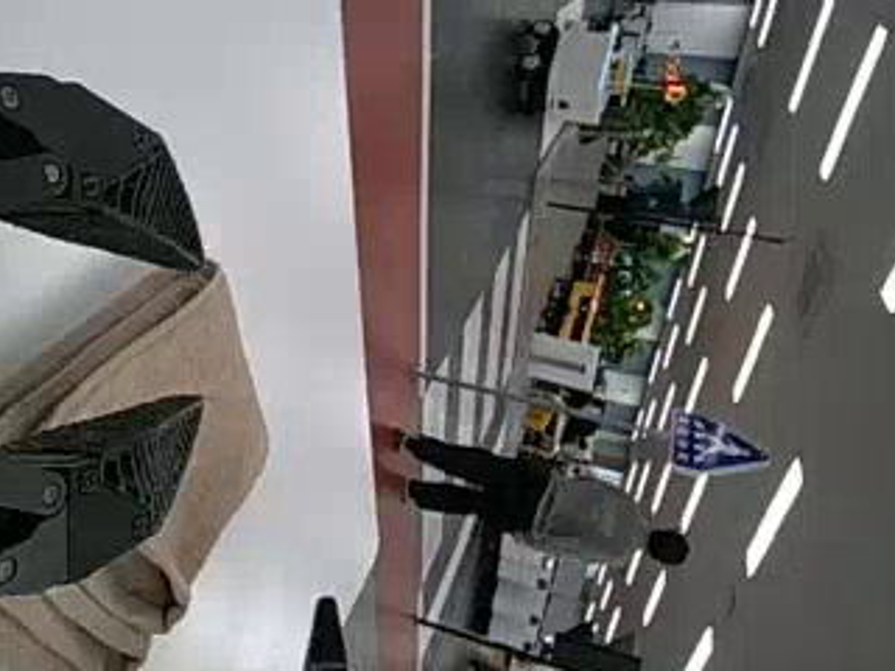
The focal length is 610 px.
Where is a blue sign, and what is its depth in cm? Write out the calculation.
Pixel: (714, 451)
Opposite edges: (672, 443), (750, 443)
Size in the image = 750 - 672 = 78 px
Physical size: about 40.3 cm
Distance from the camera = focal length * physical size / size in the image = 610 * 40.3 / 78 = 315.2 cm
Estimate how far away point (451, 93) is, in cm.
343.9
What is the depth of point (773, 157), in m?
7.963
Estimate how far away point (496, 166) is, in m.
4.895
